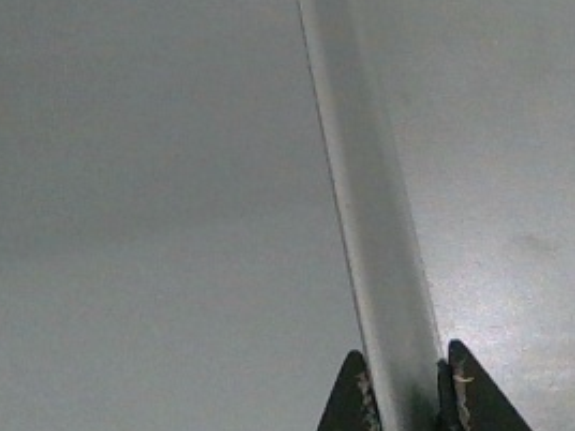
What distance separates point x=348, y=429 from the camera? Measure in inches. The camera is 3.2 inches from point x=348, y=429.
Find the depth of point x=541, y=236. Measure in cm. Depth: 11.1 centimetres.
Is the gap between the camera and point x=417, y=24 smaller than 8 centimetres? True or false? False
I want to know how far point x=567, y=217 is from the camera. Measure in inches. Point x=567, y=217 sits about 4.4 inches away.
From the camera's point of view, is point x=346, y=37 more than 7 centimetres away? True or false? True
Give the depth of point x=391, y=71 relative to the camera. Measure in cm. Point x=391, y=71 sits about 12.4 centimetres away.
